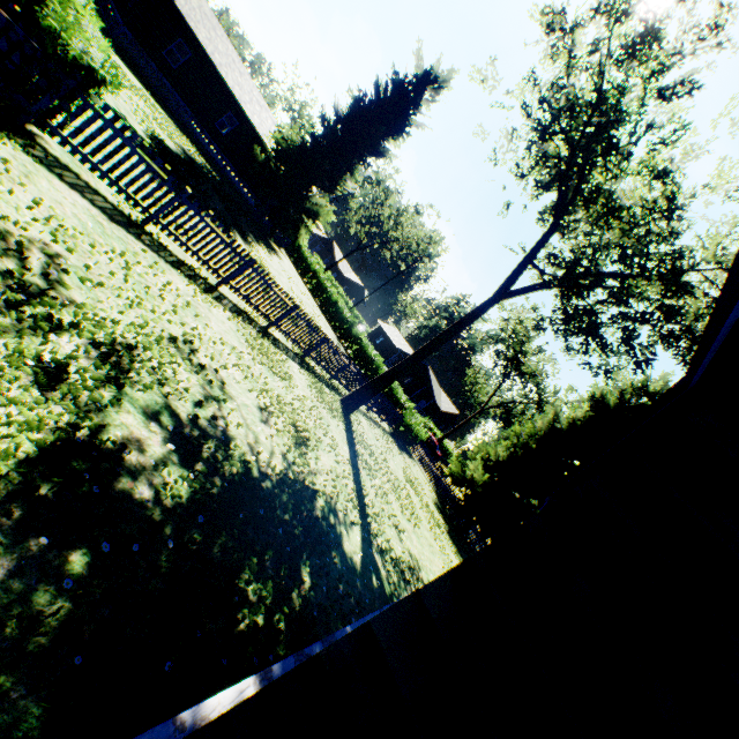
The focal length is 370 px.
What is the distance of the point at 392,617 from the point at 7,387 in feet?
13.0

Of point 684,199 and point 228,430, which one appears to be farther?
point 684,199

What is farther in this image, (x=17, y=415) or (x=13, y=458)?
(x=17, y=415)

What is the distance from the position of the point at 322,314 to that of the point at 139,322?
27873 mm

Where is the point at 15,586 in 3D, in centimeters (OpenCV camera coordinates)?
(-247, 151, 258)

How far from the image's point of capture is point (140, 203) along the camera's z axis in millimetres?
8352

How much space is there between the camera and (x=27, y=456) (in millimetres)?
3162

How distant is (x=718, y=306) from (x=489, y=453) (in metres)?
24.9

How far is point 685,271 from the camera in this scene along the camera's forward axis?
1452 cm

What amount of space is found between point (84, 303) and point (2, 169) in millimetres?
2476

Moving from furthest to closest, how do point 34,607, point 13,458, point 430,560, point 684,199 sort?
point 684,199
point 430,560
point 13,458
point 34,607

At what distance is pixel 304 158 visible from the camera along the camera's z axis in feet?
96.8

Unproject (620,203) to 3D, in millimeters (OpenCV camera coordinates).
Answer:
(12510, -8254, 18406)

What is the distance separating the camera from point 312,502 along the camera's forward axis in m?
7.57

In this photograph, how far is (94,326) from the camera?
496 centimetres

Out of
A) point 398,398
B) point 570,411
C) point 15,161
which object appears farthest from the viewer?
point 398,398

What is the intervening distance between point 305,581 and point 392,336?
62.6 meters

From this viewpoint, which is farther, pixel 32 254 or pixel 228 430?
pixel 228 430

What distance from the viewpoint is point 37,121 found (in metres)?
6.55

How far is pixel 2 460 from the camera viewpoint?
296 cm

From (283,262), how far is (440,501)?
74.3 ft

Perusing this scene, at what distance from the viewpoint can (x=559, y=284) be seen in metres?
16.1

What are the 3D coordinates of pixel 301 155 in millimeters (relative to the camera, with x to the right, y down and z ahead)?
(-5384, -17074, 29453)
